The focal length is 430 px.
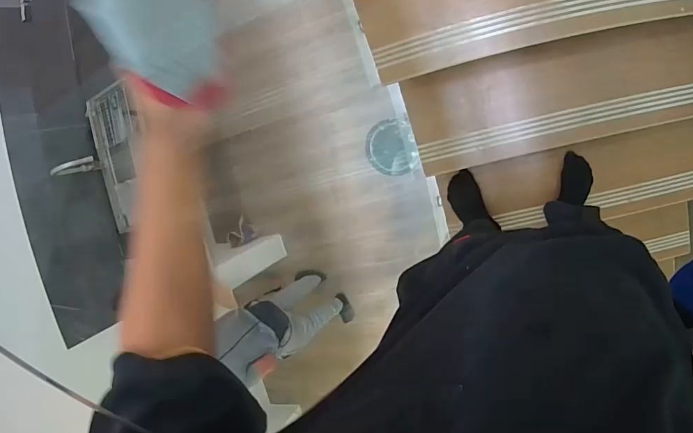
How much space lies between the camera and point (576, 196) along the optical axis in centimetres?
113.7

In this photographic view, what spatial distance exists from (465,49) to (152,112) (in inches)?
28.69

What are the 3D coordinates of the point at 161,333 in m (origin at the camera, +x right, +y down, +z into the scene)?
(-0.153, 0.099, 0.325)

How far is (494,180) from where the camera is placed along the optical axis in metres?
1.20

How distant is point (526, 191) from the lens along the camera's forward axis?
117.0cm

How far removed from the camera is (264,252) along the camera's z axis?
2.55 m

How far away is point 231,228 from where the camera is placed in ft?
9.06

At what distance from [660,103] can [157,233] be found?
3.889 ft

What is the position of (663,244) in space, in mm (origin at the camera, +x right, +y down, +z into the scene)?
(1127, 87, 1205)

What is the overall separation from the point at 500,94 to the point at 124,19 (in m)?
0.91

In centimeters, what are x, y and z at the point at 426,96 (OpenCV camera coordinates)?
(20.6, -30.1, 104.6)

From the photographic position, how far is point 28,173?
1721mm

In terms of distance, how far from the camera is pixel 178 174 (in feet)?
1.15

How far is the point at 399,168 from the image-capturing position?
226.1 cm

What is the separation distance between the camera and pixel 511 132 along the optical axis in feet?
3.27
